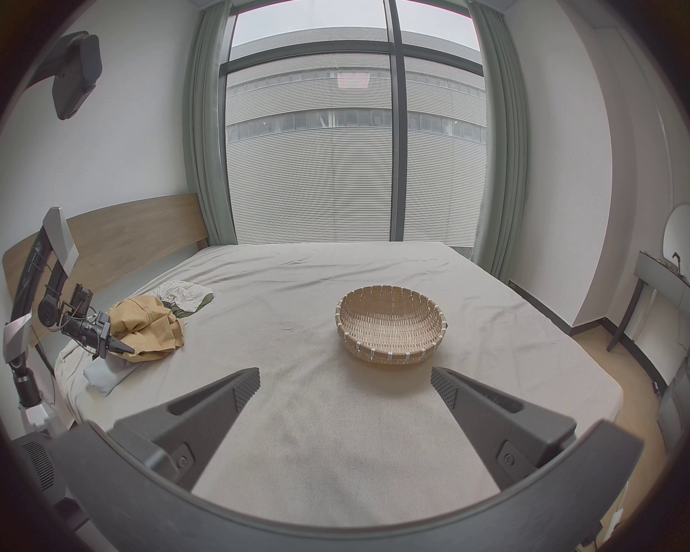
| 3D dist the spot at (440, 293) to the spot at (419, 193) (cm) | 94.1 |
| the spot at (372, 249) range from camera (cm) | 118.3 |
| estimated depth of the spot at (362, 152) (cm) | 125.4 |
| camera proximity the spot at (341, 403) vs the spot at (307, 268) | spot at (341, 403) |
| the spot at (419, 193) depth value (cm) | 127.3 |
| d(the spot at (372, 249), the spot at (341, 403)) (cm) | 98.5 |
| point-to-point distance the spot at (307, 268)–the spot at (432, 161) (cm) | 118.8 |
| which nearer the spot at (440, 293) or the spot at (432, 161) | spot at (440, 293) |
